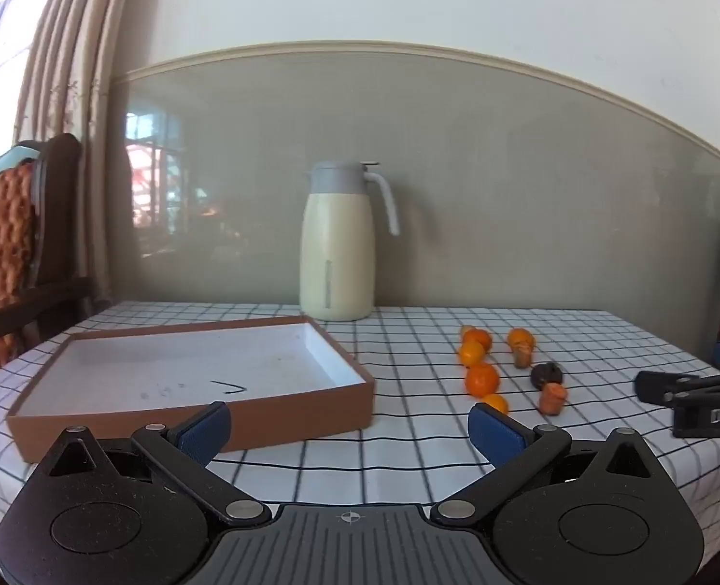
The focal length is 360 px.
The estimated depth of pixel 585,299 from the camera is 30.0 inches.
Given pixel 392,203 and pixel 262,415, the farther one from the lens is pixel 392,203.
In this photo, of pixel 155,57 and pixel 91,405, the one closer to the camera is pixel 91,405.
